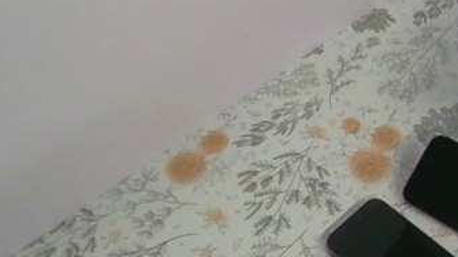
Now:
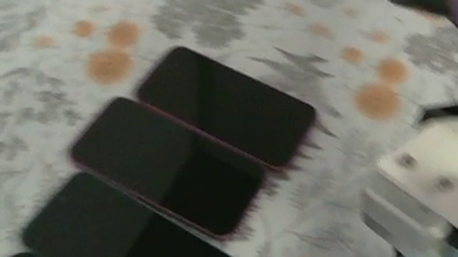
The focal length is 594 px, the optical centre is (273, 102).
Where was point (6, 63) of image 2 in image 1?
[282, 145]
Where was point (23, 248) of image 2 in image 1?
out of view
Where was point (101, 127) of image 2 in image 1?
[356, 222]
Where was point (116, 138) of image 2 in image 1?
[370, 237]
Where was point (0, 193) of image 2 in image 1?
out of view
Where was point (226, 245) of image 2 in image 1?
out of view
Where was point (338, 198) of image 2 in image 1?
out of view
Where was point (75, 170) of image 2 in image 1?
out of view
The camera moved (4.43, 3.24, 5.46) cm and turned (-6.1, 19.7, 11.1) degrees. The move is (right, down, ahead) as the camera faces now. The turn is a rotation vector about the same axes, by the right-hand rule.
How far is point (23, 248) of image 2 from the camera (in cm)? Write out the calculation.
Same point in image 1: out of view, so can't triangulate
Depth by eye ≈ 41.8 cm
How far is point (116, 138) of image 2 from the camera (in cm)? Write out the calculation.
Same point in image 1: (370, 237)
Lens distortion: small
Without the rotation = (370, 237) rotated by (6.1, -19.7, -11.1) degrees = (183, 170)
Shift in x = 183 − 116 = 67 px
Pixels from centre = 183 − 273 = -90 px
Depth = (focal length × move right − pixels from centre × move ahead) ÷ shift = (594 × 4.43 − (-90) × 5.46) ÷ 67 = (2631.42 − (-491.4)) ÷ 67 = 3122.82 ÷ 67 = 46.6 cm
